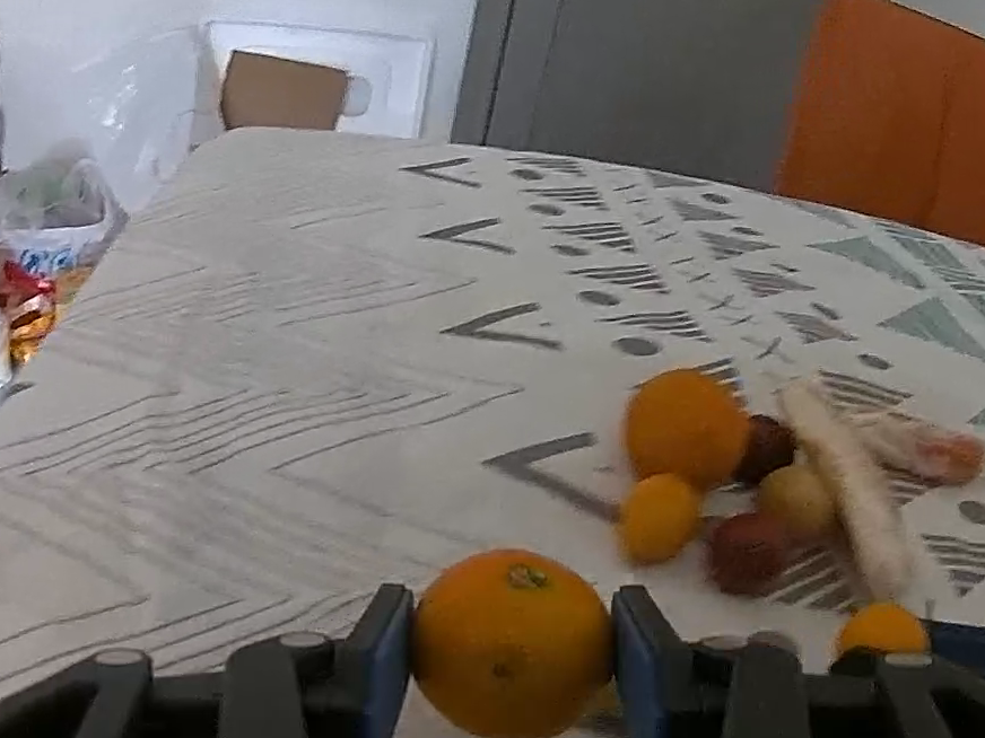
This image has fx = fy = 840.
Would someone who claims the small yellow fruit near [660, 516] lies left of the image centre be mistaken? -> yes
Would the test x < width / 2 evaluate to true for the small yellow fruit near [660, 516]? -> no
